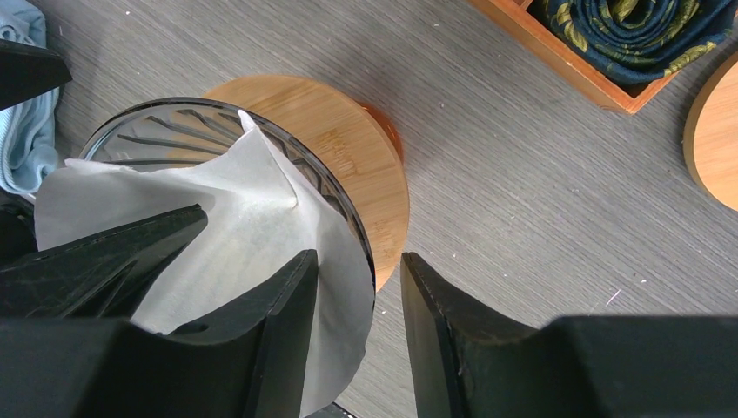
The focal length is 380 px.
Q1. Estimate the distance between the camera and the white filter near (244,209).
A1. about 13.5 centimeters

Q2. Please estimate how far the dripper near (147,131) lies from the round wooden stand near (356,157).
A2. about 7.6 centimeters

Q3. Find the distance between the round wooden stand near (356,157) and the camera.
A3. about 15.8 centimeters

Q4. Distance of the wooden disc near (716,131) from the lens?
A4. about 22.6 centimeters

